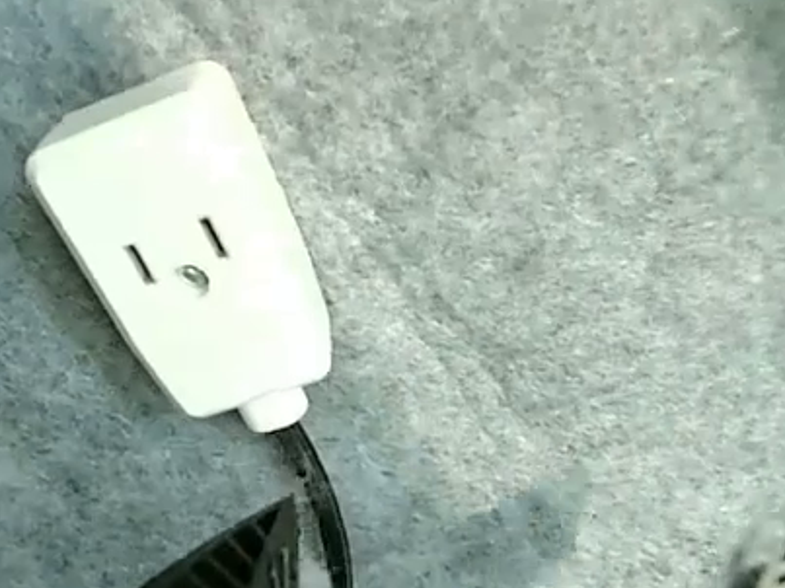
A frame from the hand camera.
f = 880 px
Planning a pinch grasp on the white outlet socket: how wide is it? 32 mm
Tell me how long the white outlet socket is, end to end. 58 mm
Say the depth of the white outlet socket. 130 mm
